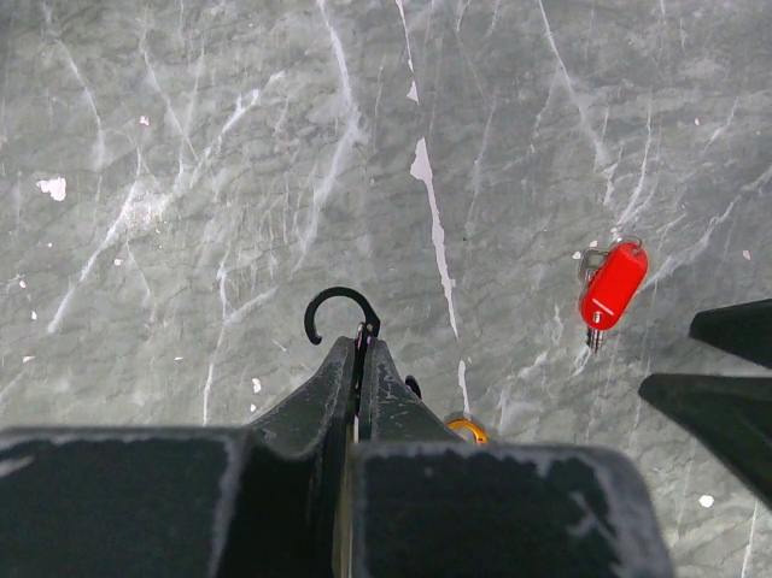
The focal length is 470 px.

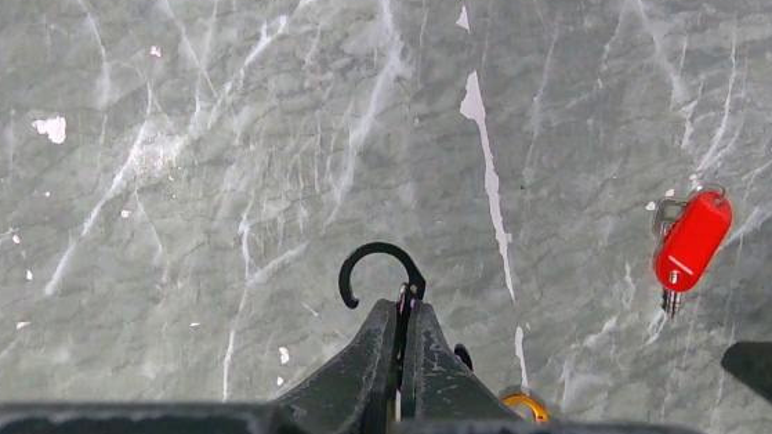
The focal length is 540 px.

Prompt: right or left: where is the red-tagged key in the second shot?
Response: right

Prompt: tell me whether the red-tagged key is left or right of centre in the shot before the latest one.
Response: right

